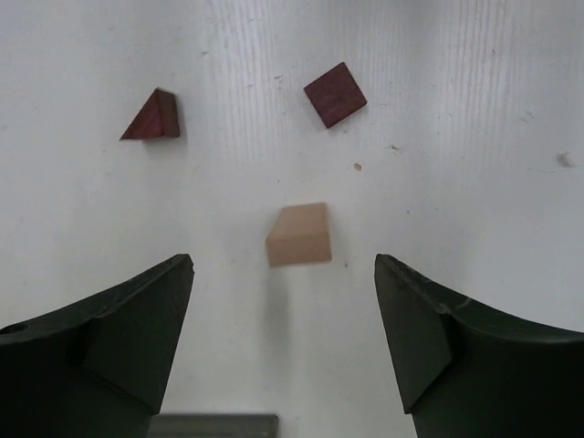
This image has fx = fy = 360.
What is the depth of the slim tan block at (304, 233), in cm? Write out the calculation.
Physical span ≈ 2.8 cm
Edges: (268, 237), (328, 232)
Span in pixels = √((328 − 268)² + (237 − 232)²) = 60 px
Depth = focal length × physical span ÷ span in pixels = 360 × 2.8 ÷ 60 = 16.8 cm
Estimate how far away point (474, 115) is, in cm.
23.1
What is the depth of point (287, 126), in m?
0.24
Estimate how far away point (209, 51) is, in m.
0.23
